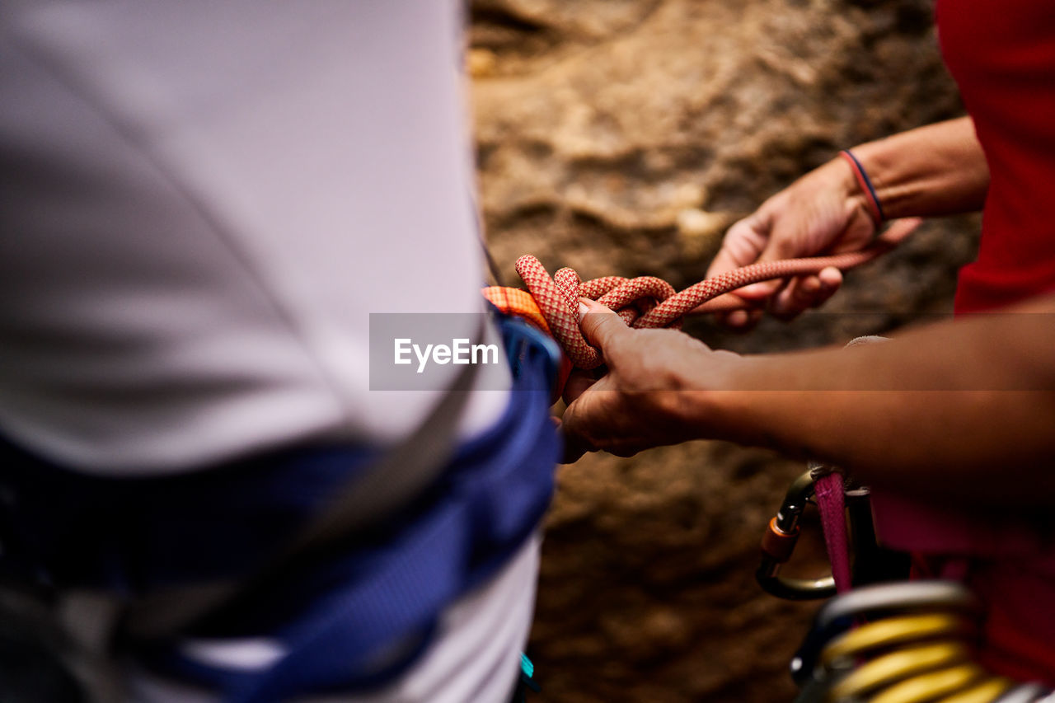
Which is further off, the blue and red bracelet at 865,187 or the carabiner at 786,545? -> I'd go with the blue and red bracelet.
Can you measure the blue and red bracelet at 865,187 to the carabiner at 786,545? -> About 31.9 cm.
